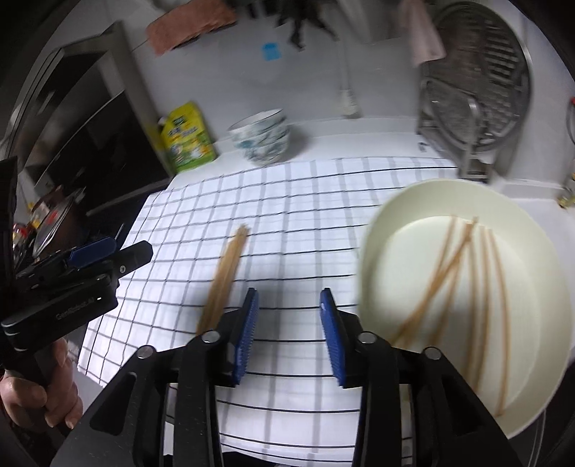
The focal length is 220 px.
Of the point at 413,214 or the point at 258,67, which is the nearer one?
the point at 413,214

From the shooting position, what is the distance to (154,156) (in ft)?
1.55

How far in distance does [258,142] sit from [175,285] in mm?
296

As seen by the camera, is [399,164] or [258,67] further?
[258,67]

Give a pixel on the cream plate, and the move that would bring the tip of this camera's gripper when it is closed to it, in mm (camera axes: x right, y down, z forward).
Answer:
(388,230), offset (115, -53, 109)

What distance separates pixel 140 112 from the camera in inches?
15.06

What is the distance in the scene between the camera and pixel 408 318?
188 mm

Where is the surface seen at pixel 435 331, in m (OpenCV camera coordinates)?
(0.146, 0.085, 0.171)

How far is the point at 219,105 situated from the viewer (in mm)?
450

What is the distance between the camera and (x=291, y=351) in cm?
21.8

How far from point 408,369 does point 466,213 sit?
0.915 ft

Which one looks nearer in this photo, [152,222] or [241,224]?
[241,224]

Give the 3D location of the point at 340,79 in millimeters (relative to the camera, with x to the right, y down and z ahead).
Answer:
(117, -374, 388)

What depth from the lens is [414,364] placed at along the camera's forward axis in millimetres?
63

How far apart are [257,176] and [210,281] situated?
0.22 m

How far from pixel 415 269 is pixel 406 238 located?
1.75 inches

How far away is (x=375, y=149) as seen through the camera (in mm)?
424

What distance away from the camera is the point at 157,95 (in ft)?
1.33
